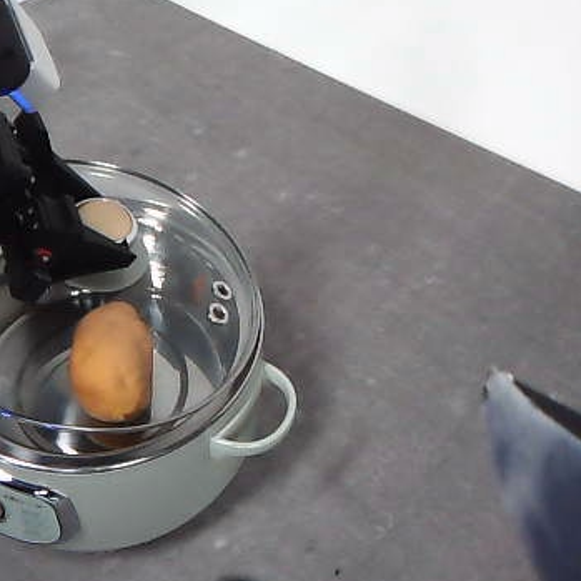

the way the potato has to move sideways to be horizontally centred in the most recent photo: right.
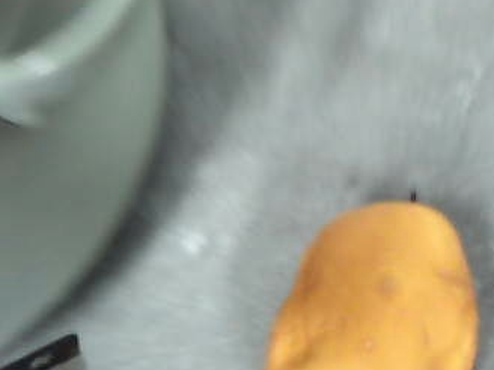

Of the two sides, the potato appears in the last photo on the right.
